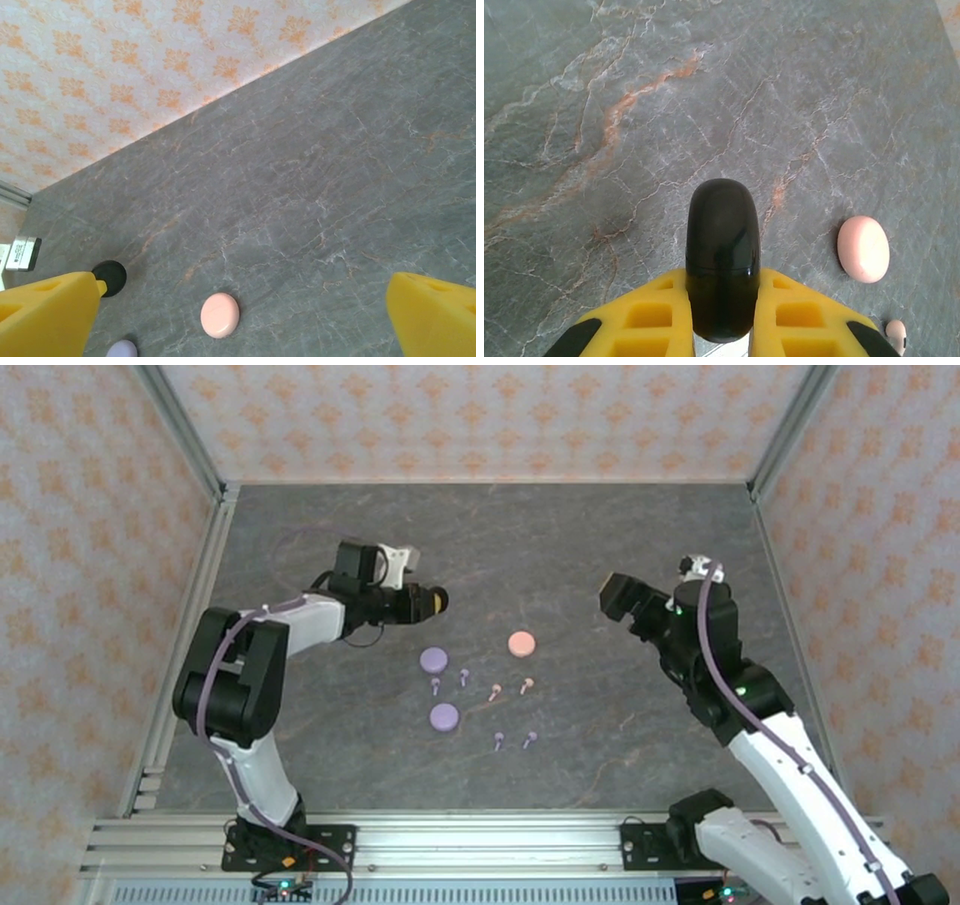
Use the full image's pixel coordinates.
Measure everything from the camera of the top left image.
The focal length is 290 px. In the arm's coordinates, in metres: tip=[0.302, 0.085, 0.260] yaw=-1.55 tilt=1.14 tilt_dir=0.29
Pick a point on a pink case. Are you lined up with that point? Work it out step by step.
Pink case: at (220, 314)
Going straight down, the gripper lands at: (374, 344)
Gap right in the image ≈ -0.157 m
Gap up in the image ≈ 0.035 m
Image right, in the arm's axes = (cos(yaw), sin(yaw)) = (cos(-1.55), sin(-1.55)) = (0.021, -1.000)
Image up, in the arm's axes = (-sin(yaw), cos(yaw)) = (1.000, 0.021)
Move = gap right × image right + gap up × image up = -0.157 × (0.021, -1.000) + 0.035 × (1.000, 0.021) = (0.032, 0.158) m
Target = tip + move = (0.302, 0.085) + (0.032, 0.158) = (0.334, 0.243) m
Length of the move = √(0.032² + 0.158²) = 0.161 m
Lined up (within 0.02 m)? 0.161 ≥ 0.02, so no
